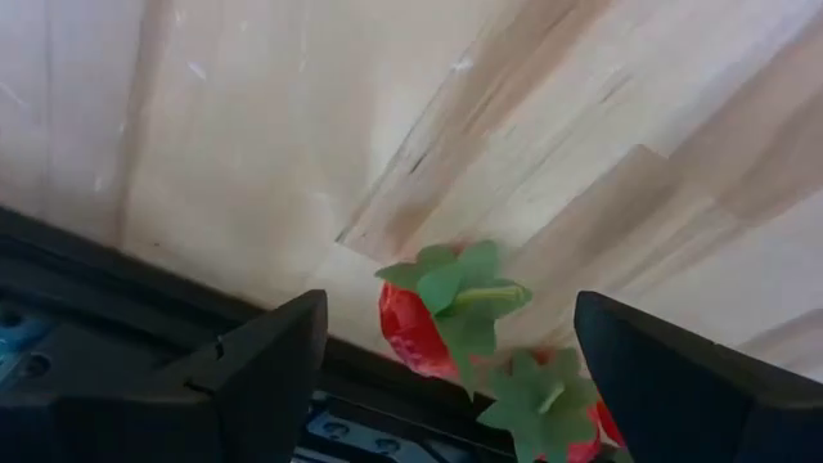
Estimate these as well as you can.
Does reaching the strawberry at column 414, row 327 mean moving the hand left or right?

left

